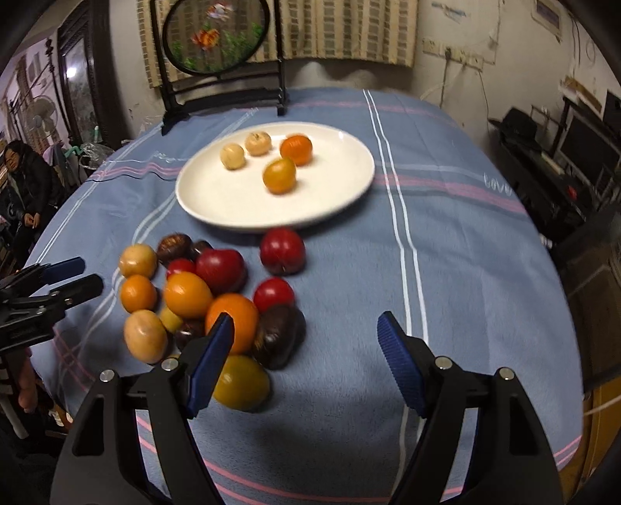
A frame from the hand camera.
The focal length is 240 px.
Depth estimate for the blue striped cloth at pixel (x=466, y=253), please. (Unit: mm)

209 mm

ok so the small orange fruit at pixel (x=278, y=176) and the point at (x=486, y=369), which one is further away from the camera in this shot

the small orange fruit at pixel (x=278, y=176)

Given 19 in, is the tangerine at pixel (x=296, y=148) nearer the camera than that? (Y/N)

Y

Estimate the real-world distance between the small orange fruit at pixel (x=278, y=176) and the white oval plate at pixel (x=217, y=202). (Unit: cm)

8.3 cm

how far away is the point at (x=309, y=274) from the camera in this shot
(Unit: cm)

20.9 cm

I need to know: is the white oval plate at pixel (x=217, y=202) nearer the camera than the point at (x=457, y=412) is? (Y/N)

N

